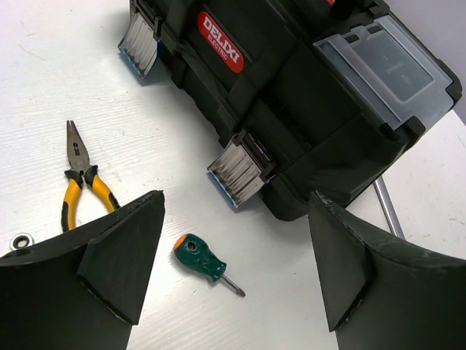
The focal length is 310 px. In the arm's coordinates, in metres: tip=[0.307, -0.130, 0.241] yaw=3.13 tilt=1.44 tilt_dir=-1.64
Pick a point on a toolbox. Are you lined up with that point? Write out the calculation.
Toolbox: at (316, 87)
Going straight down, the gripper lands at: (166, 280)
Gap right in the picture ≈ 0.083 m
Gap up in the picture ≈ 0.133 m
Picture right, in the arm's axes = (cos(yaw), sin(yaw)) = (cos(3.13), sin(3.13)) = (-1.000, 0.012)
Picture up, in the arm's axes = (-sin(yaw), cos(yaw)) = (-0.012, -1.000)
Move = gap right * picture right + gap up * picture up = 0.083 * (-1.000, 0.012) + 0.133 * (-0.012, -1.000) = (-0.085, -0.132) m
Goal = tip + move = (0.307, -0.130) + (-0.085, -0.132) = (0.222, -0.262) m
Length of the move = sqrt((-0.085)^2 + (-0.132)^2) = 0.157 m
Lined up (within 0.02 m)? 0.157 >= 0.02, so no
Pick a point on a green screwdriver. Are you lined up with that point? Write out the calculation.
Green screwdriver: at (191, 251)
Going straight down, the gripper lands at: (166, 280)
Gap right in the picture ≈ 0.019 m
Gap up in the picture ≈ 0.026 m
Picture right, in the arm's axes = (cos(yaw), sin(yaw)) = (cos(3.13), sin(3.13)) = (-1.000, 0.012)
Picture up, in the arm's axes = (-sin(yaw), cos(yaw)) = (-0.012, -1.000)
Move = gap right * picture right + gap up * picture up = 0.019 * (-1.000, 0.012) + 0.026 * (-0.012, -1.000) = (-0.019, -0.026) m
Goal = tip + move = (0.307, -0.130) + (-0.019, -0.026) = (0.288, -0.156) m
Length of the move = sqrt((-0.019)^2 + (-0.026)^2) = 0.032 m
Lined up (within 0.02 m)? 0.032 >= 0.02, so no
